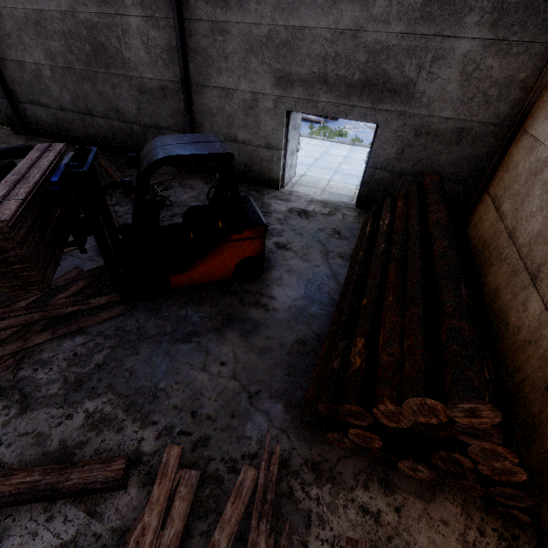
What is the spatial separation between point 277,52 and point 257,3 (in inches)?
38.8

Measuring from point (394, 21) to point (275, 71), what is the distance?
8.90ft

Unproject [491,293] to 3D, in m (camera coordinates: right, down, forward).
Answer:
(3.89, 0.35, 5.01)

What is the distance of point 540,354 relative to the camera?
3.45m

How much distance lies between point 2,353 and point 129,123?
27.3 ft

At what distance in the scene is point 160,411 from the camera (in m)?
3.44

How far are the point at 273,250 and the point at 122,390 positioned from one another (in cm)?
389

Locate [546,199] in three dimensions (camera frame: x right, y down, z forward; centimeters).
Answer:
(415, -113, 429)

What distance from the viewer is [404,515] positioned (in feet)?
9.29

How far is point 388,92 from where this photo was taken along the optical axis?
250 inches

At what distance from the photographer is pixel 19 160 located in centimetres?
925

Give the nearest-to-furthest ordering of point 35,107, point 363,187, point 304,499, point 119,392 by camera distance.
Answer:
point 304,499 → point 119,392 → point 363,187 → point 35,107

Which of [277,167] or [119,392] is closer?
[119,392]

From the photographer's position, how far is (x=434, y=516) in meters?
2.84

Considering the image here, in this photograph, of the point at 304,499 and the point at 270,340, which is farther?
the point at 270,340

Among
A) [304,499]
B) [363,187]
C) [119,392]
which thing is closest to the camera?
[304,499]

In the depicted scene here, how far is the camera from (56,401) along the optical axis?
3.45 meters

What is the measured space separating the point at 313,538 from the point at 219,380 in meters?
1.93

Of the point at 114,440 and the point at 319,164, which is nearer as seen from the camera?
the point at 114,440

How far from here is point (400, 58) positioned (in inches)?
234

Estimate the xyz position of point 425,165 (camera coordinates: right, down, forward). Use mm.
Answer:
(3718, -2668, 6906)

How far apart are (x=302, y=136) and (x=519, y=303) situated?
12725 millimetres

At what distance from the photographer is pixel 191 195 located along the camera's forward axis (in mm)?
8125
